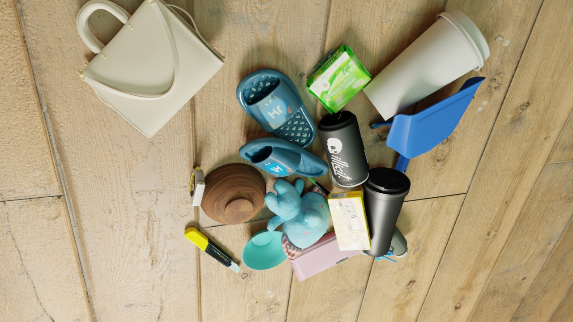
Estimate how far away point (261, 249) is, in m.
0.95
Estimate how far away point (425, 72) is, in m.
0.74
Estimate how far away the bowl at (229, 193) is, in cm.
86.1
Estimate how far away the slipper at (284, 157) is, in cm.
83.5
